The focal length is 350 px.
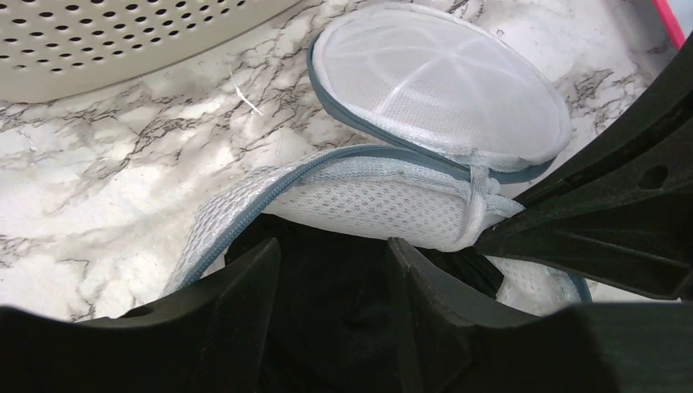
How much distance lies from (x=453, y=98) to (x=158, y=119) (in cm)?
18.2

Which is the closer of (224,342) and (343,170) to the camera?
(224,342)

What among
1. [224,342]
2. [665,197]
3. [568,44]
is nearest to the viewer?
[224,342]

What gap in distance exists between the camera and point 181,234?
0.729ft

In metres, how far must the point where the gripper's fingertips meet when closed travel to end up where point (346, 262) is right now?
0.055

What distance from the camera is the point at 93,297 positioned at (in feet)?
0.692

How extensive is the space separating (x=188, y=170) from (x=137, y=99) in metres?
0.056

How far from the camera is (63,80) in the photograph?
0.633 ft

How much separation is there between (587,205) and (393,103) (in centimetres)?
9.2

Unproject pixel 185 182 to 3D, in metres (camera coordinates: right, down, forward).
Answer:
(-0.105, -0.011, 0.225)

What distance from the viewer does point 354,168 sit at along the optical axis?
0.140m

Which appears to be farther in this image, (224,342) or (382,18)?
(382,18)

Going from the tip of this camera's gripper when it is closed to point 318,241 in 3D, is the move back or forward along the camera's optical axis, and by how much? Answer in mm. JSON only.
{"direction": "forward", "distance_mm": 52}

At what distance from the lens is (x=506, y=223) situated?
0.536ft

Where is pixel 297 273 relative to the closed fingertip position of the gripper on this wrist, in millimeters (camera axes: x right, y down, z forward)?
(-22, 22, 48)

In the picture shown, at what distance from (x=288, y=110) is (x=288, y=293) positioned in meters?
0.121

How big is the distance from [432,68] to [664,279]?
14.2cm

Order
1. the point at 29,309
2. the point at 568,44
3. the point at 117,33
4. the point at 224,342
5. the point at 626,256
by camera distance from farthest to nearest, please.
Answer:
the point at 568,44
the point at 29,309
the point at 117,33
the point at 626,256
the point at 224,342

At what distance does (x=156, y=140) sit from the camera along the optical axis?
22.4cm

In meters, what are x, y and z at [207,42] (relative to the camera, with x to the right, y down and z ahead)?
(-0.089, -0.099, 0.219)

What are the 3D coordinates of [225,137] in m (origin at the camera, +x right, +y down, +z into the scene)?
(-0.082, -0.041, 0.232)

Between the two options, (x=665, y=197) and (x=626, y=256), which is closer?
(x=665, y=197)

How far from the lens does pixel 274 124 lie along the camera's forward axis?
23.7 cm

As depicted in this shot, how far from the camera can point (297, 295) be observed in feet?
0.640

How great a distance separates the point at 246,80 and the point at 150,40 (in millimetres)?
61

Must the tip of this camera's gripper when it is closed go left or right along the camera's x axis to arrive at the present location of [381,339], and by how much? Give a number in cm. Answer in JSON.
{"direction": "right", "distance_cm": 2.4}

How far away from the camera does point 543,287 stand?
17.2 centimetres
